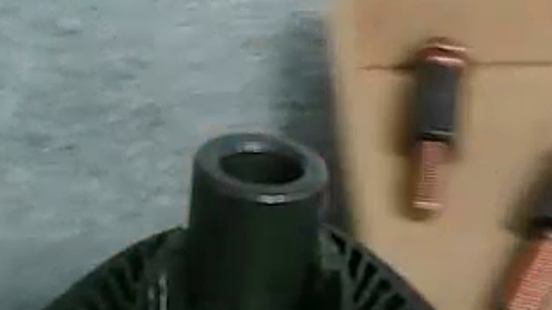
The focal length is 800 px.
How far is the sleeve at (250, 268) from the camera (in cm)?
11.9
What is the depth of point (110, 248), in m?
0.24
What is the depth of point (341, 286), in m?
0.11
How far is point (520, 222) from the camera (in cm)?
24.5
